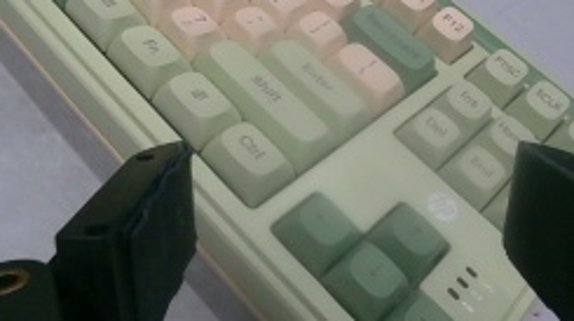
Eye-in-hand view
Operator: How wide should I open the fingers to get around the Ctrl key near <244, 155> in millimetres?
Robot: approx. 22 mm
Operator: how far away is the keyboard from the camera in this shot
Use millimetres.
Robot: approx. 177 mm
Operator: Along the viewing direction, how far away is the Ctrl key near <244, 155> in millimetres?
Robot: approx. 144 mm
